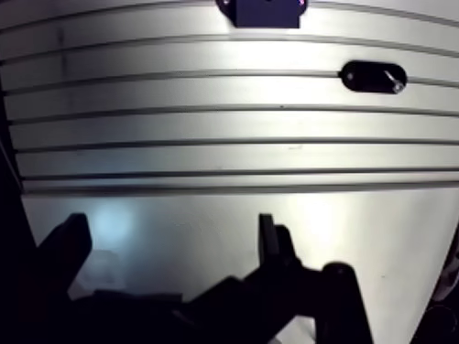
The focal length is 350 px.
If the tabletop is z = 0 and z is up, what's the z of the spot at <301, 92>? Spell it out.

Zero centimetres

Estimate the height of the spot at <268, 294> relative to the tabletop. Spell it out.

Forty-one centimetres

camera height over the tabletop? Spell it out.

Forty-nine centimetres

